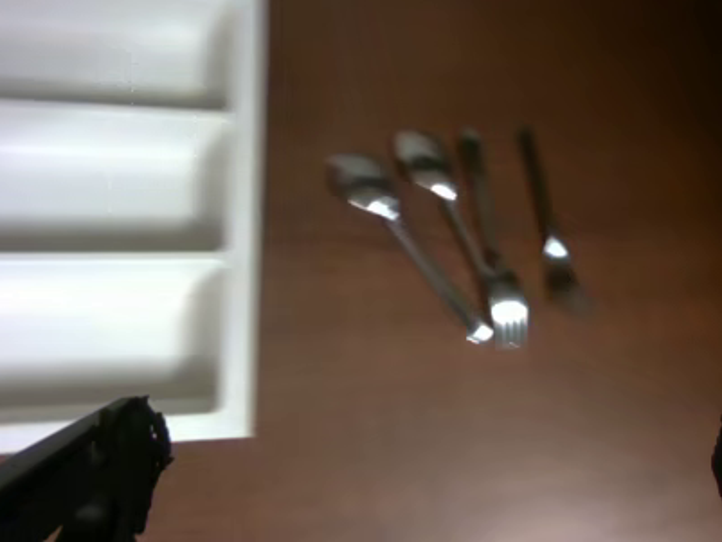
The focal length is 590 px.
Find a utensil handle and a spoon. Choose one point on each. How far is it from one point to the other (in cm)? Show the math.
Utensil handle: pixel (467, 144), depth ≈ 50.8 cm
Spoon: pixel (359, 180), depth ≈ 47.2 cm
Offset across the image ≈ 9.5 cm
Depth offset = 50.8 - 47.2 = 3.6 cm
Total distance = √(offset across the image² + depth offset²) = √(9.5² + 3.6²) = 10.2 cm
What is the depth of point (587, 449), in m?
0.460
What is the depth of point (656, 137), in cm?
56.6
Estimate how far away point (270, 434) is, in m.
0.404
